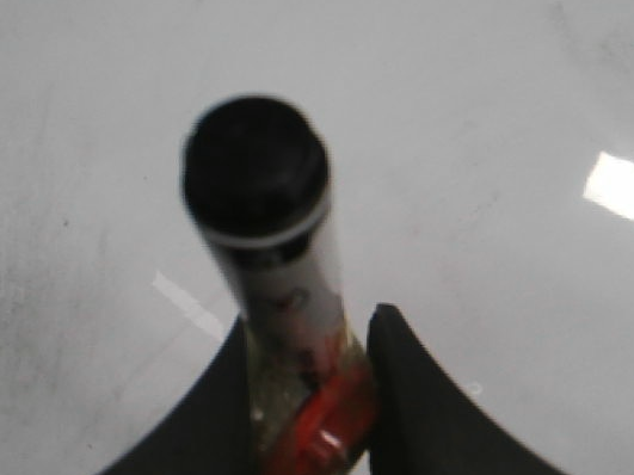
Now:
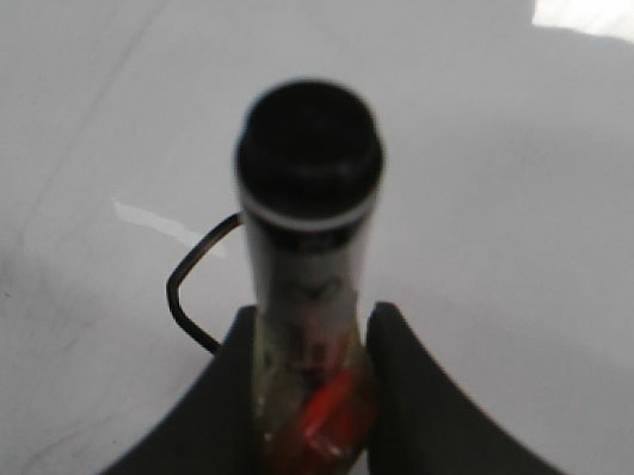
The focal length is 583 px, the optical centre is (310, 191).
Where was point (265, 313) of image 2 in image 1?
on the gripper
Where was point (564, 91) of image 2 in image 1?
out of view
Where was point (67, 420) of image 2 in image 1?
out of view
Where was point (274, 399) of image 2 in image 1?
on the gripper
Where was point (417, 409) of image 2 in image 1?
on the gripper
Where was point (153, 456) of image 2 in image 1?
on the gripper
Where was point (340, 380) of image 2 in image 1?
on the gripper
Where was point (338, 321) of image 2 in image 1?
on the gripper
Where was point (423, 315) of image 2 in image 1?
out of view
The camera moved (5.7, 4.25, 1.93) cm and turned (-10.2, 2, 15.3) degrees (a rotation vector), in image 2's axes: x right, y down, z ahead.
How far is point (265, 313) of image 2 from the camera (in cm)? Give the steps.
Match in image 1: it moves with the camera, so can't triangulate
Estimated depth ≈ 7.8 cm
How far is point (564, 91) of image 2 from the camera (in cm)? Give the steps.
Match in image 1: out of view, so can't triangulate
Estimated depth ≈ 17.3 cm
